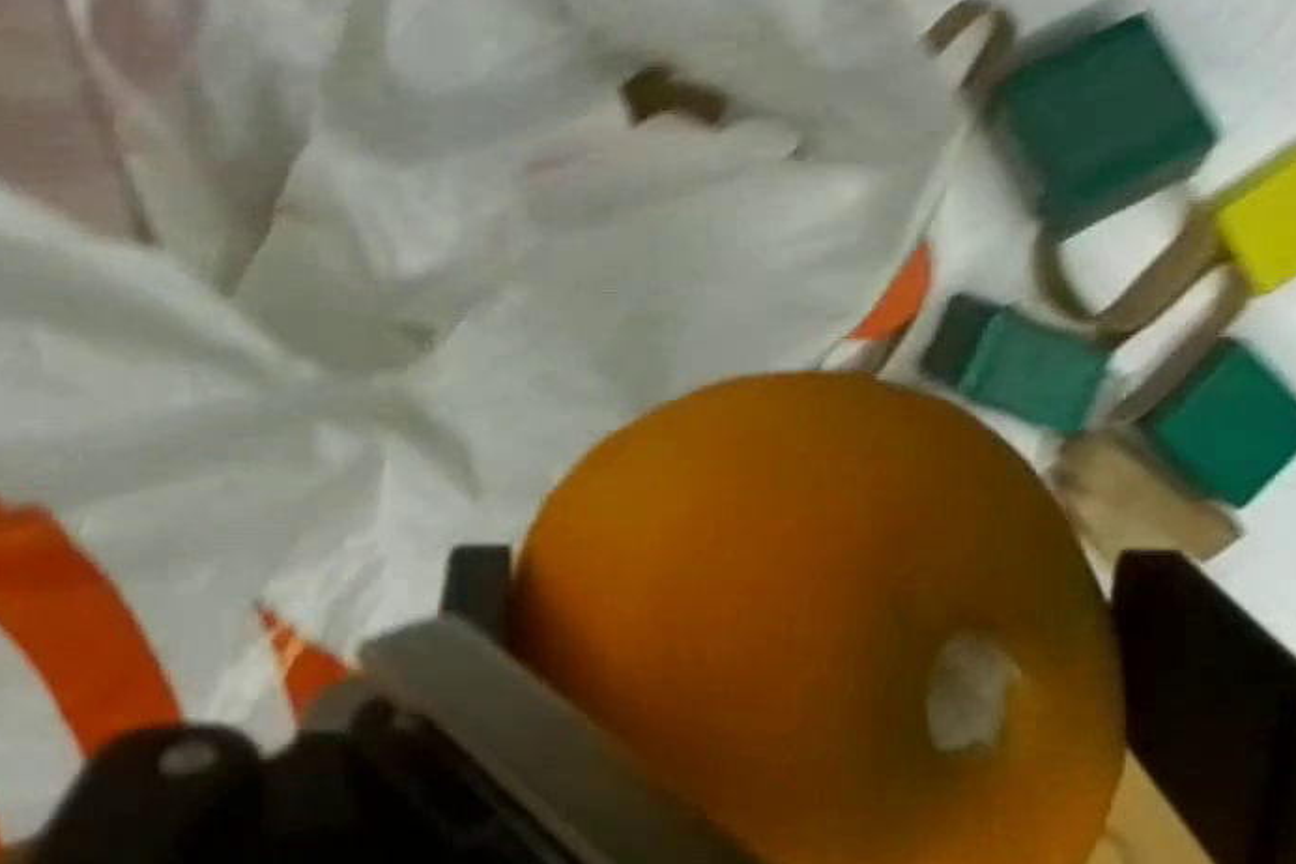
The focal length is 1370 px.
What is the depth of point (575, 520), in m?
0.16
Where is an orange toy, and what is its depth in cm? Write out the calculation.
Position in the image: (792, 640)
Opposite edges: (612, 437), (1104, 825)
Size in pixels = √((1104 - 612)² + (825 - 437)²) = 627 px
Actual size ≈ 7.1 cm
Distance from the camera = focal length × actual size / size in pixels = 1370 × 7.1 / 627 = 15.5 cm
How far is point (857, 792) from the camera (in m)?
0.14
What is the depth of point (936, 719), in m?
0.15
